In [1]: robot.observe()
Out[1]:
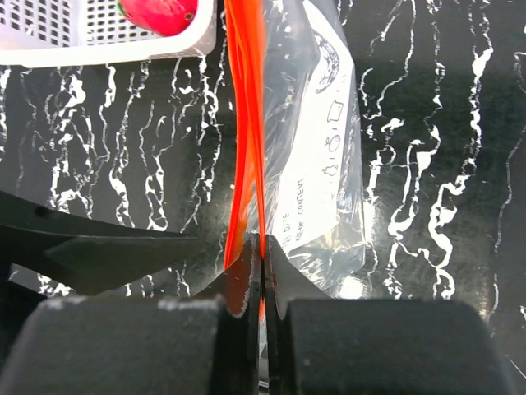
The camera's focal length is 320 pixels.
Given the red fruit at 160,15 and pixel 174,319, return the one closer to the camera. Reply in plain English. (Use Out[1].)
Of the two, the red fruit at 160,15 and pixel 174,319, the one nearest the camera is pixel 174,319.
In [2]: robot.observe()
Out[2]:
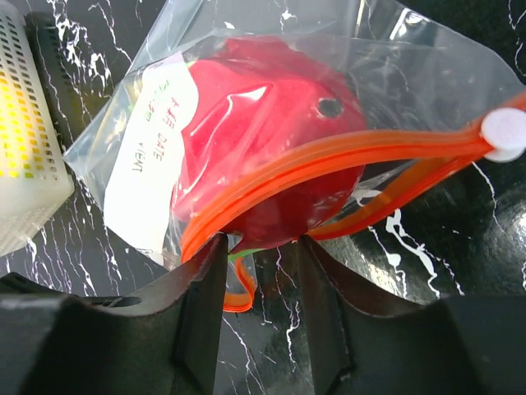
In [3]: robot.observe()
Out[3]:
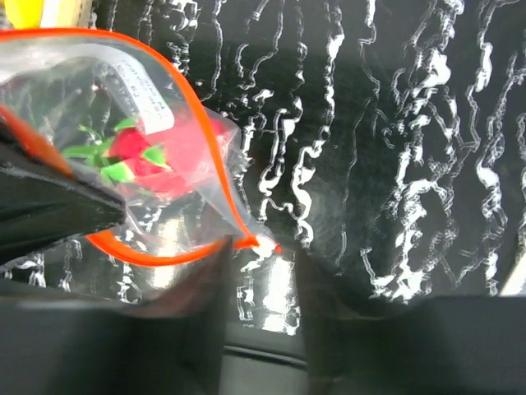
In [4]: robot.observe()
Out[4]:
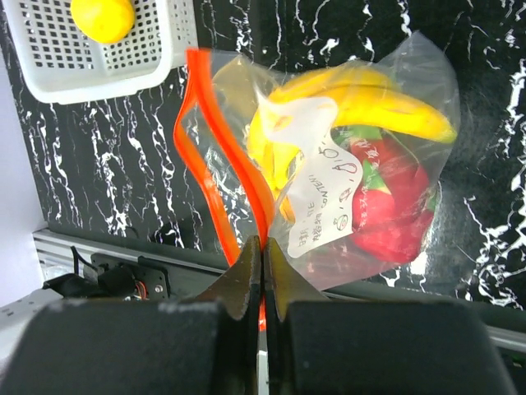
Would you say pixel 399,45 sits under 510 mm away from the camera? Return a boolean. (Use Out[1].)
True
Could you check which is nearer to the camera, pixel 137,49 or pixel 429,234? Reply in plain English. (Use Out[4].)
For pixel 137,49 versus pixel 429,234, closer to the camera is pixel 429,234.
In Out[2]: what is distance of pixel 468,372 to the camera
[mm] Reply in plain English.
The photo places pixel 468,372 at a depth of 31 mm.
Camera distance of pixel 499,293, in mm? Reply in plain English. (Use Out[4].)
Along the camera's viewing axis, pixel 499,293 is 353 mm out.
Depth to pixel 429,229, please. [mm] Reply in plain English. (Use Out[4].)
The photo places pixel 429,229 at a depth of 366 mm.
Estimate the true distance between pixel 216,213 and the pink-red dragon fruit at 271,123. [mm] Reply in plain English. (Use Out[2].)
Going straight from pixel 216,213 to the pink-red dragon fruit at 271,123 covers 38 mm.
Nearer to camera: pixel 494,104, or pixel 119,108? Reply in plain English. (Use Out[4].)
Comparing how far pixel 494,104 and pixel 119,108 are from the camera, the nearer is pixel 494,104.
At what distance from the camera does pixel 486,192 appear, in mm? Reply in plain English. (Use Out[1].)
The estimated depth of pixel 486,192 from the camera is 321 mm.
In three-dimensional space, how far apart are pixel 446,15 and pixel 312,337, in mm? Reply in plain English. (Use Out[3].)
The real-world distance between pixel 446,15 and pixel 312,337 is approximately 426 mm.
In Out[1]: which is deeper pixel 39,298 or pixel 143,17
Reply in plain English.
When pixel 39,298 and pixel 143,17 are compared by camera distance, the farther is pixel 143,17.
